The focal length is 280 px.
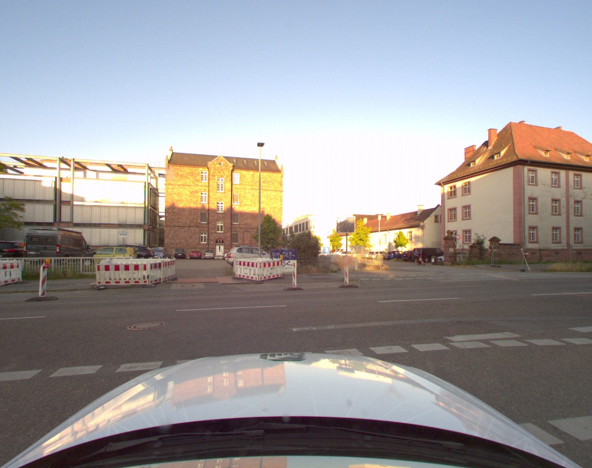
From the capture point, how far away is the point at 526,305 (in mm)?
8035

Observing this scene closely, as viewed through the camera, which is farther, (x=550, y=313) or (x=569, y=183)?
(x=569, y=183)

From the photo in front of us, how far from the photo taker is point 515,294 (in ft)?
32.6

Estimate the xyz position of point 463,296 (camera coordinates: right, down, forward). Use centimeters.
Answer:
(544, 205, 940)

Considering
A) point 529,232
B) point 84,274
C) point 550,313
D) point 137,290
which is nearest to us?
point 550,313

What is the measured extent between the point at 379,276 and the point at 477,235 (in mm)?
28802

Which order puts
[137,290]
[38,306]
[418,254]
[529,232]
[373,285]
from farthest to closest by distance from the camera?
[529,232]
[418,254]
[373,285]
[137,290]
[38,306]

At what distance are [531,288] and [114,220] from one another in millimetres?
54388

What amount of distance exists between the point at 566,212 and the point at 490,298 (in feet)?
123

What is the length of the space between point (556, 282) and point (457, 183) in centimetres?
3104

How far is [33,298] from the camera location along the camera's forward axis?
28.6 ft

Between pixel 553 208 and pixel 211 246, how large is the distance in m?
49.1

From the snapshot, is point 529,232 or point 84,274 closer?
point 84,274

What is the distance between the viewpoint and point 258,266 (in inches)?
550

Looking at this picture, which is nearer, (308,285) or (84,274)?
(308,285)

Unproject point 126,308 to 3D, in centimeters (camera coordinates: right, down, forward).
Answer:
(-455, 195, 702)

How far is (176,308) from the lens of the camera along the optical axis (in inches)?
272

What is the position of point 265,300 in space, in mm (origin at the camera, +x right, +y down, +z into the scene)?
(-967, 2021, 8373)

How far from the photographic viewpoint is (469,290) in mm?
11173

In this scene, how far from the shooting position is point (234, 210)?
2101 inches

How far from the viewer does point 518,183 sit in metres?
33.7

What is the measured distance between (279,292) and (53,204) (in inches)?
2092

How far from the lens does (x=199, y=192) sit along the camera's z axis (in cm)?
5163
